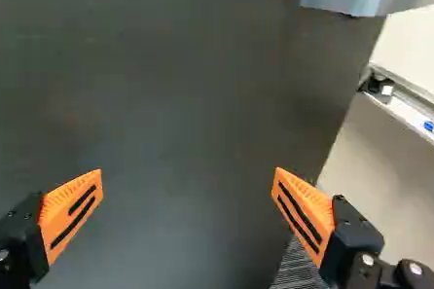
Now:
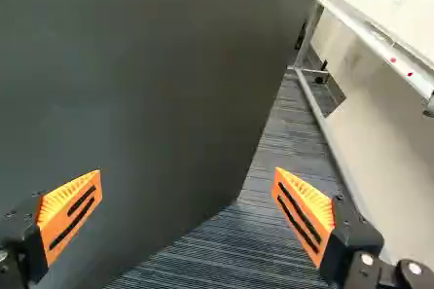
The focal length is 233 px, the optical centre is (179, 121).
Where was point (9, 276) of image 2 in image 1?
on the gripper
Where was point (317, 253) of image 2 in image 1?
on the gripper
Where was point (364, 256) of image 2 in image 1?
on the gripper
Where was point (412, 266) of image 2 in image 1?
on the gripper
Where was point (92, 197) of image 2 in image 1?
on the gripper
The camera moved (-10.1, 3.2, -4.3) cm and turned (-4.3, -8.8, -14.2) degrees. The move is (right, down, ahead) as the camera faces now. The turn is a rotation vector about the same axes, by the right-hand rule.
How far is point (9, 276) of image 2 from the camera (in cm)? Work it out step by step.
Same point in image 1: it moves with the camera, so can't triangulate
Estimated depth ≈ 9.5 cm
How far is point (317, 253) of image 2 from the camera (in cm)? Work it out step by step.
Same point in image 1: it moves with the camera, so can't triangulate
Estimated depth ≈ 12.3 cm
